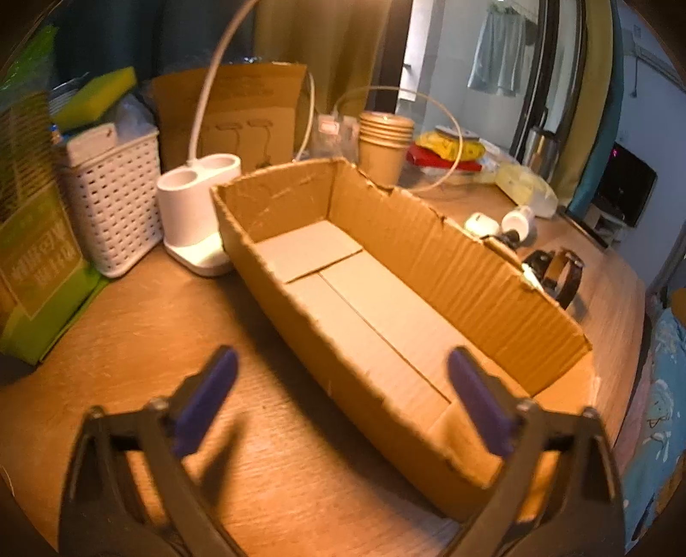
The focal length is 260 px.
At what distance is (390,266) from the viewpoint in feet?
0.731

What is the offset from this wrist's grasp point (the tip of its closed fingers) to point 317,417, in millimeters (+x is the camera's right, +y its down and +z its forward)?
(-12, 46, 5)

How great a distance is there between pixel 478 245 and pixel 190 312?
21.4 cm

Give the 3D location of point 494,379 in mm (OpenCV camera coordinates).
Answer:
(57, 38, 79)

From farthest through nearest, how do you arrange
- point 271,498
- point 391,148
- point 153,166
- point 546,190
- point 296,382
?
point 546,190 → point 391,148 → point 153,166 → point 296,382 → point 271,498

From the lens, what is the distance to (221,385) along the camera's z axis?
0.088 m

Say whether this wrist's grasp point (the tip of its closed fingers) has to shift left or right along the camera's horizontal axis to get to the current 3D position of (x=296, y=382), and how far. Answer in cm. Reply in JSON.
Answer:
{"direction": "left", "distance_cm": 2.6}

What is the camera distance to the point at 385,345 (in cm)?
17.2

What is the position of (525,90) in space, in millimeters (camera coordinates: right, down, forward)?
(1206, -1207, 1051)

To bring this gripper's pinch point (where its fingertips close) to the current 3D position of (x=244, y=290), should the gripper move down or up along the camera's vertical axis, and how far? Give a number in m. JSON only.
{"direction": "up", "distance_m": 0.023}

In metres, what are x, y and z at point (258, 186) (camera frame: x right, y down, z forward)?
(-0.064, -0.071, 0.192)

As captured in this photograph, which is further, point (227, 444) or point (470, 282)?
point (470, 282)

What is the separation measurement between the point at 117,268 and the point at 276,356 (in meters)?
0.178

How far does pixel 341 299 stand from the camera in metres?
0.195

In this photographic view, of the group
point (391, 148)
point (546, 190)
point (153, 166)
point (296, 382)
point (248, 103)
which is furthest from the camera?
point (546, 190)

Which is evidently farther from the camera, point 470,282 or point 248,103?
point 248,103

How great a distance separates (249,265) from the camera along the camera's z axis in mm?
142

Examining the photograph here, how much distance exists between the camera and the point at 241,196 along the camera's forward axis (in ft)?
0.614

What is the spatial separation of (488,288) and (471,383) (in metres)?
0.095

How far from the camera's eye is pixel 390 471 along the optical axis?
0.114m

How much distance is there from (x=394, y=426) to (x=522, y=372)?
131 millimetres

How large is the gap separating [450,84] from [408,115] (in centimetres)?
55.1

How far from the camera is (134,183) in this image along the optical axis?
0.568ft

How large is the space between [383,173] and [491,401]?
0.308 m

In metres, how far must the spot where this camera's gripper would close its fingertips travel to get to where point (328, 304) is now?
0.062

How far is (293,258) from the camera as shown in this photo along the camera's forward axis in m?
0.217

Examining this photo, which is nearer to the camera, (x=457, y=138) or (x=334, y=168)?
(x=334, y=168)
